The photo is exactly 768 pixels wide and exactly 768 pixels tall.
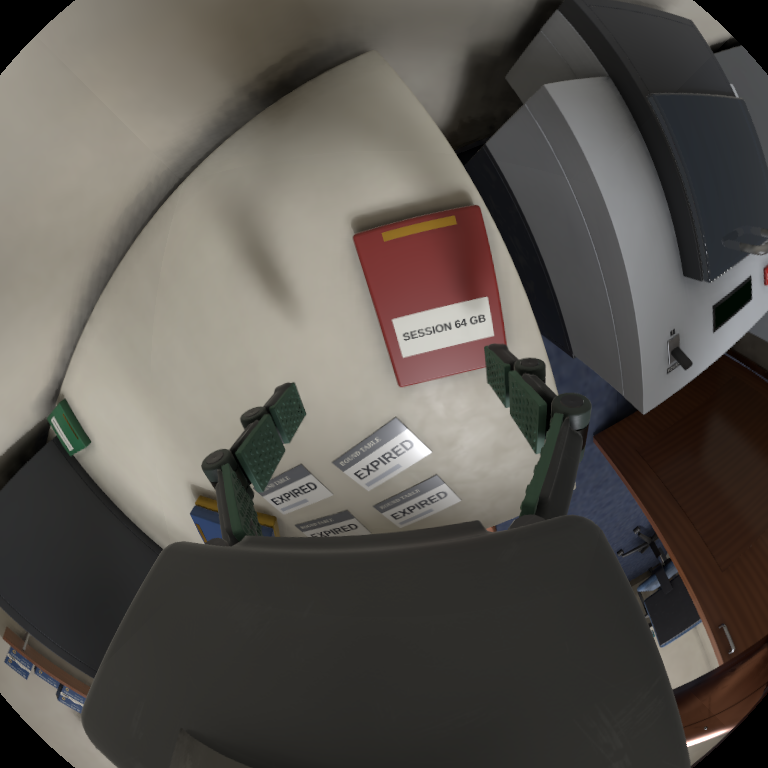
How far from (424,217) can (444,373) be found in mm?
115

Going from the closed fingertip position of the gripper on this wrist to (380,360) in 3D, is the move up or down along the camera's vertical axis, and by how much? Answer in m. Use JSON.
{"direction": "up", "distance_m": 0.022}

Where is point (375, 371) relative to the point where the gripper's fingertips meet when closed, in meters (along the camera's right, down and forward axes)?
(-0.010, -0.013, 0.074)

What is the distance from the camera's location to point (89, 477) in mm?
369

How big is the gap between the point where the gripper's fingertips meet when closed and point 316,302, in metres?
0.099

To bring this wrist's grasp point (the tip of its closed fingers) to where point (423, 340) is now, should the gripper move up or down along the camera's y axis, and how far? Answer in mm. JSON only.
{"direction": "up", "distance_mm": 34}

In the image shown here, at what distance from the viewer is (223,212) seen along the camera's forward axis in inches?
7.33

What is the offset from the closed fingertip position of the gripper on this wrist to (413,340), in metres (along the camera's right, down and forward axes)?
(0.018, -0.034, 0.041)

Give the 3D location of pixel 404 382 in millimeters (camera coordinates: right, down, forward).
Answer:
(16, -1, 228)

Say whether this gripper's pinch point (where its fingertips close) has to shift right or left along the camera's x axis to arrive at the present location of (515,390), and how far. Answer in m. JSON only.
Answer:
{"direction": "right", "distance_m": 0.055}

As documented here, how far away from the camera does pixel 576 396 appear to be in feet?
0.311

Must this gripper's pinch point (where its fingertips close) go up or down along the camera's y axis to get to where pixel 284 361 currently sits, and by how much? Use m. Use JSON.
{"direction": "up", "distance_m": 0.022}

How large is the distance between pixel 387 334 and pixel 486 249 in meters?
0.093

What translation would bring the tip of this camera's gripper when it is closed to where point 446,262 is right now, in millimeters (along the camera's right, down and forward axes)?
(39, -84, 15)

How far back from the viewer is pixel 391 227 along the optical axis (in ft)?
0.580

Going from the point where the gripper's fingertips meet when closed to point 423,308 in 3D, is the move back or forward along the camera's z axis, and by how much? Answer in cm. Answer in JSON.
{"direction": "forward", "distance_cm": 3.1}

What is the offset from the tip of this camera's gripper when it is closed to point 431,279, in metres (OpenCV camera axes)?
(0.029, -0.074, 0.021)

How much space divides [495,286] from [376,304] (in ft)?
0.279

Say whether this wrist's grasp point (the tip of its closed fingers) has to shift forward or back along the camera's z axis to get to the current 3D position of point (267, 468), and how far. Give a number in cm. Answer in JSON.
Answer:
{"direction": "back", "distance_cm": 3.8}

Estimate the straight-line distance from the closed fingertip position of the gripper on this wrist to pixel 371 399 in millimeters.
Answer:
88
